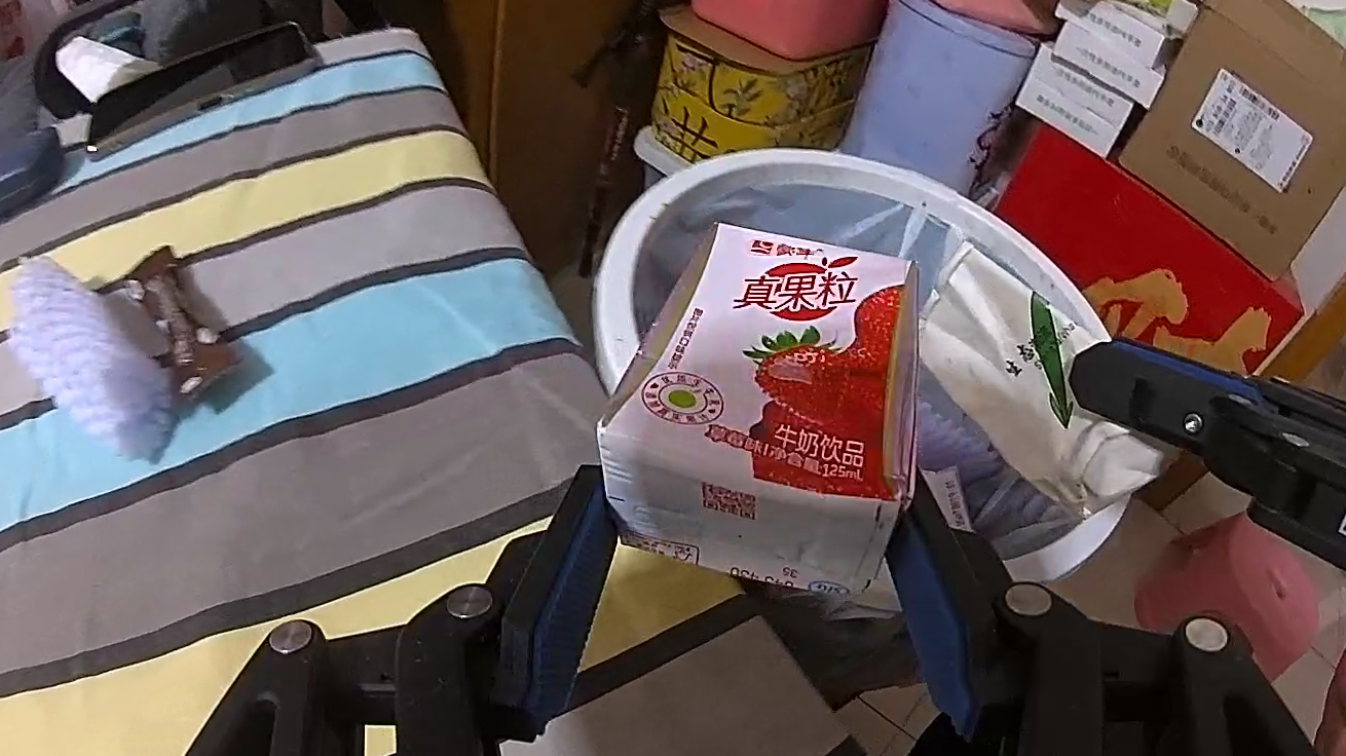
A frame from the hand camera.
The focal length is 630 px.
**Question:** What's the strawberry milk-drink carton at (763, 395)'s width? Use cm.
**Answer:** ~5.2 cm

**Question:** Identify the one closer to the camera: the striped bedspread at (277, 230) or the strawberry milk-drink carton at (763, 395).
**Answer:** the strawberry milk-drink carton

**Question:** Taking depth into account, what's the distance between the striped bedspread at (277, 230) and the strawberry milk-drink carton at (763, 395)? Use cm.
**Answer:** ~22.3 cm

